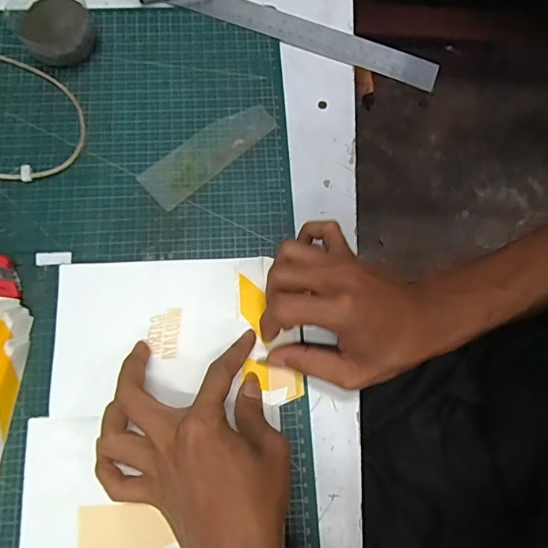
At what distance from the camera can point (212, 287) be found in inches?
14.06

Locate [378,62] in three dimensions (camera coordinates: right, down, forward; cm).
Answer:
(9.6, -19.5, 42.0)

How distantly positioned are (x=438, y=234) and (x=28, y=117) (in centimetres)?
93.0

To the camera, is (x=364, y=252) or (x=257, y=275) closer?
(x=257, y=275)

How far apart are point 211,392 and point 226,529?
7.9cm

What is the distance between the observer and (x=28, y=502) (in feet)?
1.038

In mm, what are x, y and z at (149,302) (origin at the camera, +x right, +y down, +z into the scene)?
(-97, 22, 353)

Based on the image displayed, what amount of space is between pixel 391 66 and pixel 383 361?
10.97 inches

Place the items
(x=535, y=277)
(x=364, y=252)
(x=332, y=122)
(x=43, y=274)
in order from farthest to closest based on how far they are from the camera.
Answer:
(x=364, y=252) > (x=332, y=122) > (x=43, y=274) > (x=535, y=277)

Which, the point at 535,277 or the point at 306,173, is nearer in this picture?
the point at 535,277

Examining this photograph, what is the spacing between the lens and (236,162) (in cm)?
39.0

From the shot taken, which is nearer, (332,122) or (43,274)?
(43,274)

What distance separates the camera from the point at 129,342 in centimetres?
34.5

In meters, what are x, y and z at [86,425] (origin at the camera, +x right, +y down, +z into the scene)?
(-0.136, 0.110, 0.329)

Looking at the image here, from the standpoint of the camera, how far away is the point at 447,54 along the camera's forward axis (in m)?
1.170

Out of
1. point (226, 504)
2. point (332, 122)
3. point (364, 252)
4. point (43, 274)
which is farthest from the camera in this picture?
point (364, 252)

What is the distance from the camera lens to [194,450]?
10.61 inches

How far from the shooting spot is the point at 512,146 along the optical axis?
46.65 inches

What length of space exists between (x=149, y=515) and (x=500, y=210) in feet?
3.505

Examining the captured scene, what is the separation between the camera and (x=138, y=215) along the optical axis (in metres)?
0.376

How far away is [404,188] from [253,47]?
77.6 cm

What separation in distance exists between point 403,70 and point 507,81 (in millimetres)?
944

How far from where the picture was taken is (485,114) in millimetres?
1195
